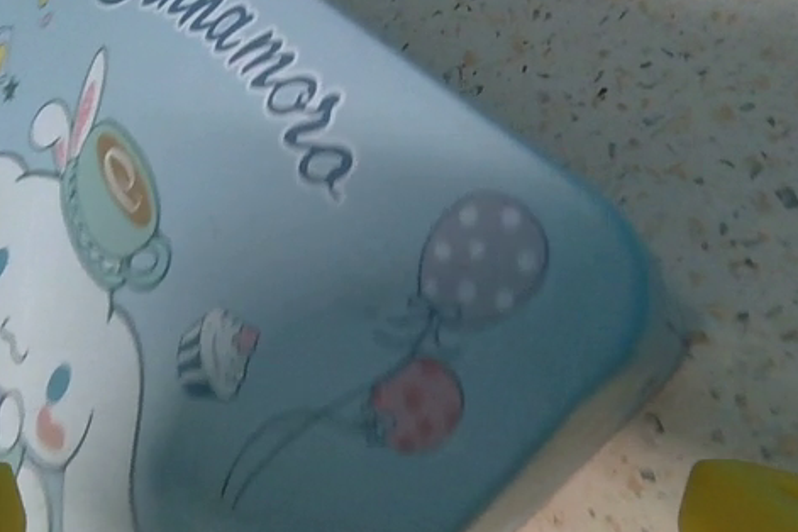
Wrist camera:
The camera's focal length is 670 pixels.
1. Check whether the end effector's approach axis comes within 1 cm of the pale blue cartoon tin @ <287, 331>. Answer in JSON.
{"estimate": false}
